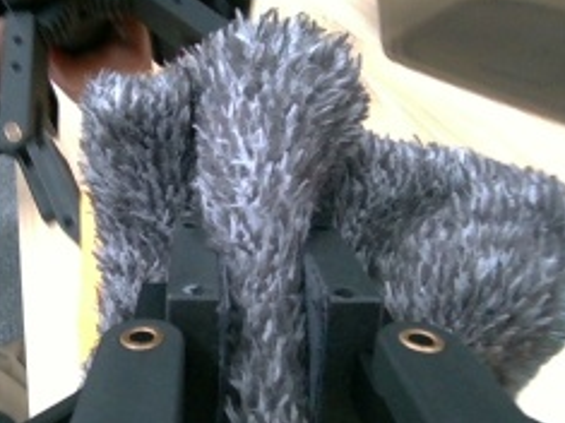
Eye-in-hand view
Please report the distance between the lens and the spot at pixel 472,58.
35.1 centimeters
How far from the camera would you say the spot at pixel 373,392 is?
7.3 centimeters
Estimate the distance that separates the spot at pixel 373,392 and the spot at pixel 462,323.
2.9 centimeters
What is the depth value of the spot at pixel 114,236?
9.3 centimeters
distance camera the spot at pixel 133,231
9.3 centimeters
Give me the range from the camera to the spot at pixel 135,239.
9.4 centimeters
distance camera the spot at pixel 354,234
10.3 centimeters
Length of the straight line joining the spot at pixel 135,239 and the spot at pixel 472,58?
31.2 centimeters
